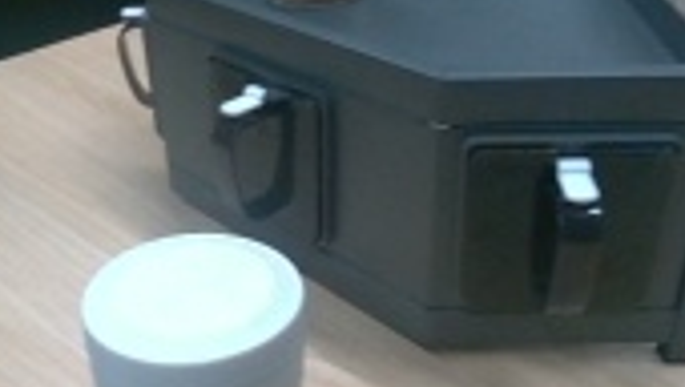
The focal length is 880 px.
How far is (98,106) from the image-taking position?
2.366 feet

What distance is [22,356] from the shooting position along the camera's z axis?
42.0 cm

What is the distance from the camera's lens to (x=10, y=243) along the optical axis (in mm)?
522

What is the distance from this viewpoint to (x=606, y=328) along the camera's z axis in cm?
41.8

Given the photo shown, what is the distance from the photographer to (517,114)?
0.376m

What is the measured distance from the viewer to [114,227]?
0.535 m

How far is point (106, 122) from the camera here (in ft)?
2.250

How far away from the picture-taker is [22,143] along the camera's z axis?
0.657 metres
